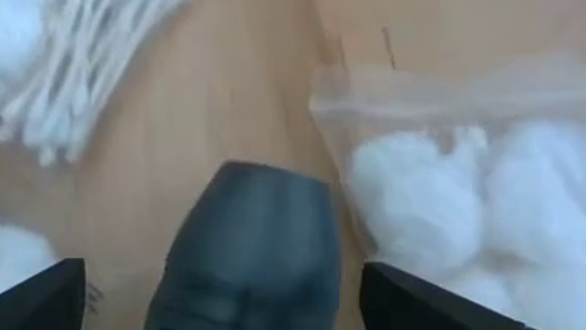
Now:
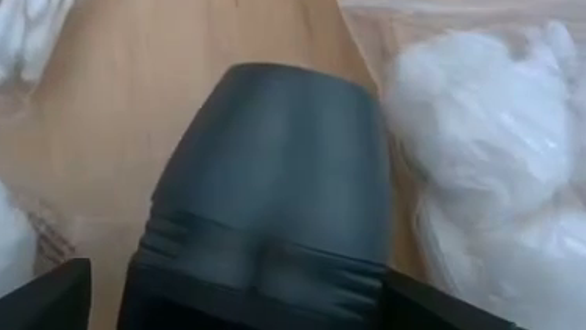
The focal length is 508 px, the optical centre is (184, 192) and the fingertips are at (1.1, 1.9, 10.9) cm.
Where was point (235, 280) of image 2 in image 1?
[227, 318]
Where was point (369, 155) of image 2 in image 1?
[324, 231]
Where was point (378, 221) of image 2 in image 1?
[330, 278]
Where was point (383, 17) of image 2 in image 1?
[344, 120]
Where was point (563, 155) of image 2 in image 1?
[476, 229]
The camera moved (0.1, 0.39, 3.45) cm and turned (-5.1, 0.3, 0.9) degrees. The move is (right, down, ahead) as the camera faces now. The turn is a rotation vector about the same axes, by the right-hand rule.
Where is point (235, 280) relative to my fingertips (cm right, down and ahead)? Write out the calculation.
In image 1: (227, 318)
Lens distortion: small
Without the rotation = (227, 318) rotated by (5.1, -0.3, -0.9) degrees = (225, 270)
Disparity in x = 225 - 235 = -10 px
Pixels from centre = 225 - 184 = 41 px
Depth = (focal length * move right - pixels from centre * move ahead) / disparity = (508 * 0.1 - 41 * 3.45) / (-10) = (50.8 - 141.45) / (-10) = -90.65 / (-10) = 9.1 cm
Right of the camera = (x - centre x) * depth / focal length = (235 - 184) * 9.1 / 508 = 0.9 cm
Down from the camera = (y - centre y) * depth / focal length = (280 - 192) * 9.1 / 508 = 1.6 cm
From the fingertips = (right, down, depth) - fingertips = (0.9, 1.6, 9.1) - (1.1, 1.9, 10.9) = (-0.2, -0.3, -1.8) cm
Is that point where the fingertips would close? yes
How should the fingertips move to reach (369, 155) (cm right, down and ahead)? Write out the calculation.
In image 1: (324, 231)
Lens distortion: small
Without the rotation = (324, 231) rotated by (5.1, -0.3, -0.9) degrees = (321, 184)
Disparity in x = 321 - 369 = -48 px
Pixels from centre = 321 - 184 = 137 px
Depth = (focal length * move right - pixels from centre * move ahead) / disparity = (508 * 0.1 - 137 * 3.45) / (-48) = (50.8 - 472.65) / (-48) = -421.85 / (-48) = 8.8 cm
Right of the camera = (x - centre x) * depth / focal length = (369 - 184) * 8.8 / 508 = 3.2 cm
Down from the camera = (y - centre y) * depth / focal length = (155 - 192) * 8.8 / 508 = -0.6 cm
From the fingertips = (right, down, depth) - fingertips = (3.2, -0.6, 8.8) - (1.1, 1.9, 10.9) = (2.1, -2.5, -2.1) cm
Is that point where the fingertips would close? no
